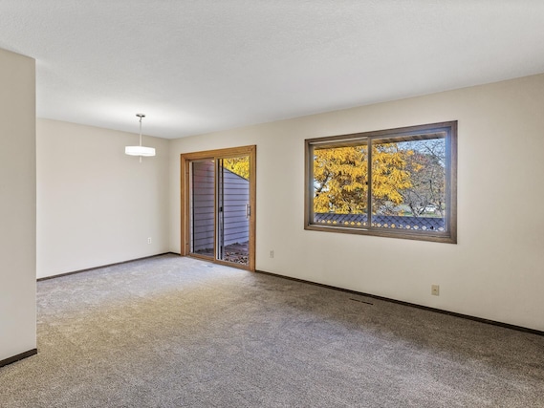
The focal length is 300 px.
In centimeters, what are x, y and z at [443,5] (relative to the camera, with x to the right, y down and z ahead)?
(104, -121, 181)

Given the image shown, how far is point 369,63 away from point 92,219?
491 centimetres

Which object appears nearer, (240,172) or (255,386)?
(255,386)

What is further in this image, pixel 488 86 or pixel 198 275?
pixel 198 275

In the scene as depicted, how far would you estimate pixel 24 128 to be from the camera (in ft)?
8.14

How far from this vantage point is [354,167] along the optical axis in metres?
4.13

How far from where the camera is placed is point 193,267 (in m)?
5.36

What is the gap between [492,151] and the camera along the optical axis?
9.91 ft

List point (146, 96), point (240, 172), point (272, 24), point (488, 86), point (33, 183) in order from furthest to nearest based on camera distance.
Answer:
point (240, 172), point (146, 96), point (488, 86), point (33, 183), point (272, 24)

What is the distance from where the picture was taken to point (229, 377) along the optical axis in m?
2.16

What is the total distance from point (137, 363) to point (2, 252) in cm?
136

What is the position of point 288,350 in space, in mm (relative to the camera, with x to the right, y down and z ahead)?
(138, 1241, 2551)

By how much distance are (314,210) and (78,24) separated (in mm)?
3372

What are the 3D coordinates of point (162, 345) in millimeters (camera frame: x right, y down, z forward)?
(-955, 1230, 2628)

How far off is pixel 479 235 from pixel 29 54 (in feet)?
14.7

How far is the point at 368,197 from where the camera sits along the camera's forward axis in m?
3.93

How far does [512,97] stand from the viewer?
9.59 feet

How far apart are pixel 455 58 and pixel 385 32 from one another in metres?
0.84

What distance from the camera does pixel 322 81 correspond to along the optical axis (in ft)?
10.1

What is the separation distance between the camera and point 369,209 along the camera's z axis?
3.92 metres

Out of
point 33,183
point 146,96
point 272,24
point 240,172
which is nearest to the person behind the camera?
point 272,24

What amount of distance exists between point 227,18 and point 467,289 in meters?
3.40

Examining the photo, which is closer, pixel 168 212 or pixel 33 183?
pixel 33 183
